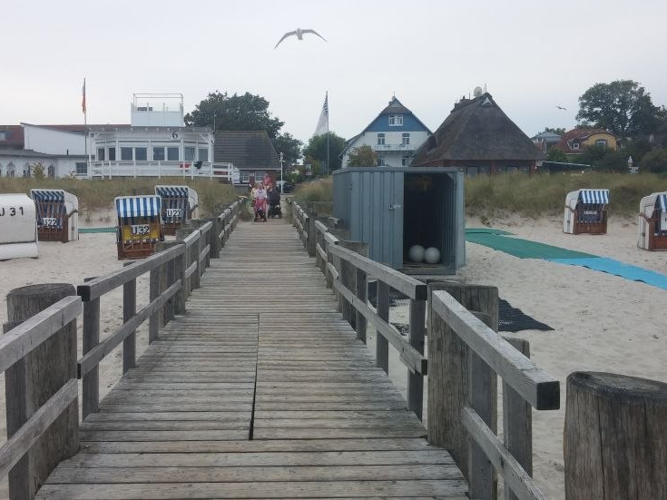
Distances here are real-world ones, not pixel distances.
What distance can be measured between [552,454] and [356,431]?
6.51 ft

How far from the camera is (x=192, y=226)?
1059cm

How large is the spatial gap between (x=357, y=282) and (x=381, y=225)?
7.18 meters

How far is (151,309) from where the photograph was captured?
19.2 feet

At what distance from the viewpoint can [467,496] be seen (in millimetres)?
3380

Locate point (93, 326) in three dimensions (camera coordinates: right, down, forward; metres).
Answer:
(-1.59, 0.51, 4.30)

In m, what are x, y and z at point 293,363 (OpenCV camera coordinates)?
(-0.36, 1.02, 5.93)

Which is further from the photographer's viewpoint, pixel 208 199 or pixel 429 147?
pixel 429 147

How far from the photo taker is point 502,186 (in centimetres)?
2776

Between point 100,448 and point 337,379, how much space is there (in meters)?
2.13

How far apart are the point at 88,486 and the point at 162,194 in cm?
1652

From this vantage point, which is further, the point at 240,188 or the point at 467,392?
the point at 240,188

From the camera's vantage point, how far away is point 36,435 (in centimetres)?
299

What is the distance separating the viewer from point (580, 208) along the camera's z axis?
2254 centimetres

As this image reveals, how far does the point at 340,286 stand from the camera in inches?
306

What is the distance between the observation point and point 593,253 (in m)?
17.7

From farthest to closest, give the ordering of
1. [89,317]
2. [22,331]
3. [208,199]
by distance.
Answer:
[208,199] → [89,317] → [22,331]

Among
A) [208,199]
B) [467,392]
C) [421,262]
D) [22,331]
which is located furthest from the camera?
[208,199]

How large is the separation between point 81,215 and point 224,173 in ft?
58.5

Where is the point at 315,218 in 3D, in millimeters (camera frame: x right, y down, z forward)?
(-365, -632, 13118)

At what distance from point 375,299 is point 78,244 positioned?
9.35 metres

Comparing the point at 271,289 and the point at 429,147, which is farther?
the point at 429,147

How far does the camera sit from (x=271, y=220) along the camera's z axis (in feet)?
76.9
